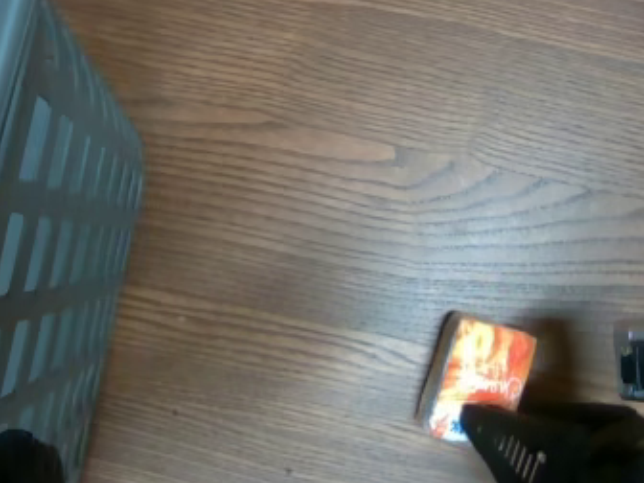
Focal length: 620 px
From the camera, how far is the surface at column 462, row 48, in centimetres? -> 40.9 cm
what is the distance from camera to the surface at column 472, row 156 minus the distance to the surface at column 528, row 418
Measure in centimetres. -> 7.4 cm
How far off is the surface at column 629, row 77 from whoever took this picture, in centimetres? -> 40.9 cm
